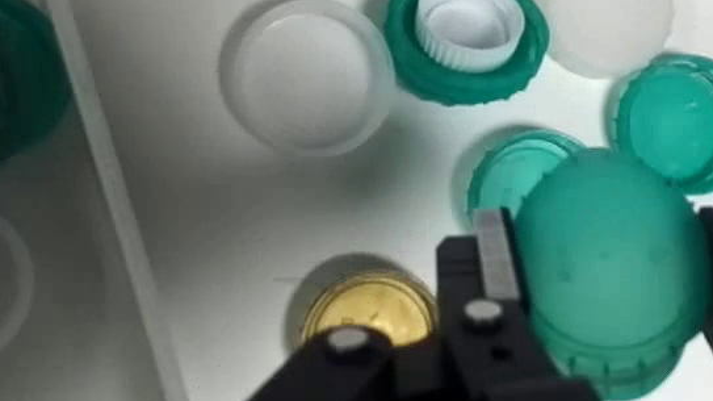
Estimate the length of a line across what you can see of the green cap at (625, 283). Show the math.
True size ≈ 3.7 cm
Edges: (520, 208), (695, 334)
Size in the image = sqrt((695 - 520)^2 + (334 - 208)^2) = 216 px
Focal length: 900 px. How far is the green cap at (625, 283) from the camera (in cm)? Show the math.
Distance from the camera = focal length * true size / size in the image = 900 * 3.7 / 216 = 15.4 cm
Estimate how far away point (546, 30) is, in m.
0.23
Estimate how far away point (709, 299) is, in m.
0.16
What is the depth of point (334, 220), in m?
0.23
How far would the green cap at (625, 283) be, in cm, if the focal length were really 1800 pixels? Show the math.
Distance from the camera = focal length * true size / size in the image = 1800 * 3.7 / 216 = 30.8 cm
